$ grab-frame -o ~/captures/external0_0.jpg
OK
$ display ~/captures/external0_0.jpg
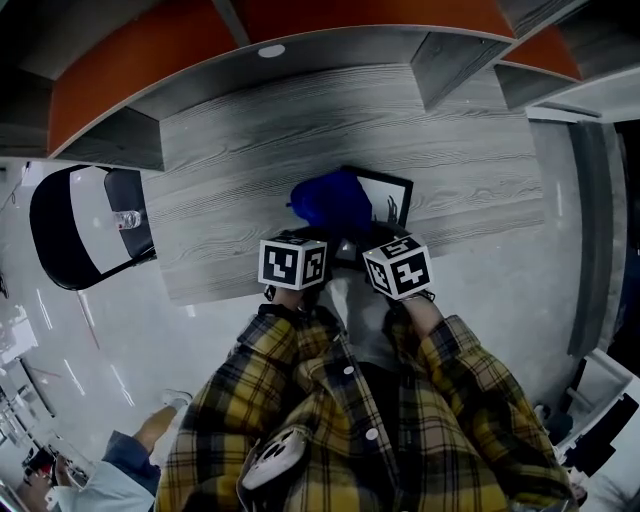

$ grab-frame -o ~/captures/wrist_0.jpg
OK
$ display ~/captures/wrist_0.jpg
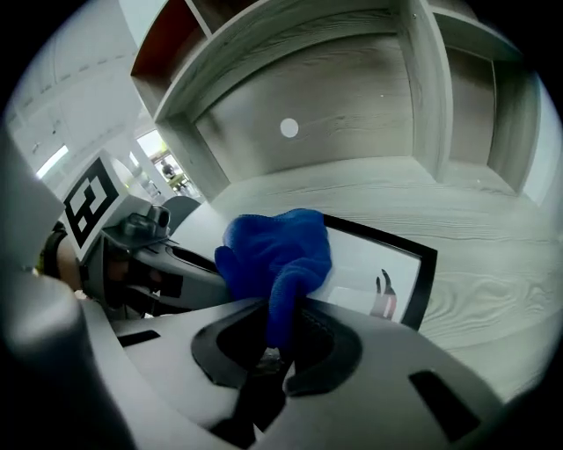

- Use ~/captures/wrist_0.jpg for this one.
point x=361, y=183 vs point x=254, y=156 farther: Point x=254, y=156.
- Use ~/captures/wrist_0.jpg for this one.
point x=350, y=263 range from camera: 13 centimeters.
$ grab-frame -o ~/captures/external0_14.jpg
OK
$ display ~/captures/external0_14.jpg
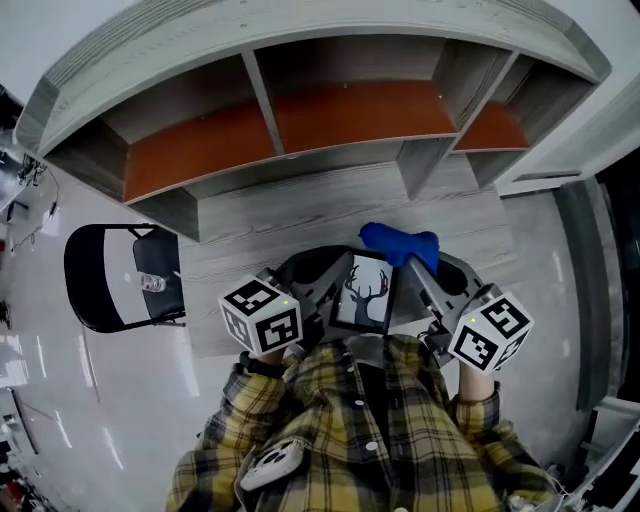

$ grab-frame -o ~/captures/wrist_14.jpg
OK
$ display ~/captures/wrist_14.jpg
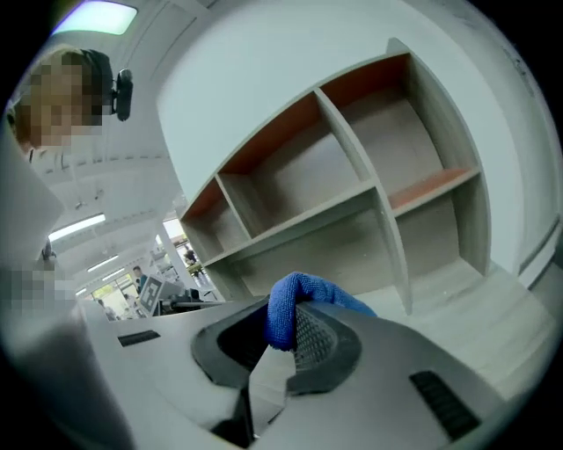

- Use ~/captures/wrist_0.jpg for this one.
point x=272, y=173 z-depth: 42 centimeters.
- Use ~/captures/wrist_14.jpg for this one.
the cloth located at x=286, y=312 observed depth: 8 centimeters.
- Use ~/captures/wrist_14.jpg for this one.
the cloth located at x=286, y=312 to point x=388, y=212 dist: 24 centimeters.
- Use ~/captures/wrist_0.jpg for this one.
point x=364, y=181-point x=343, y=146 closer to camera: Point x=364, y=181.
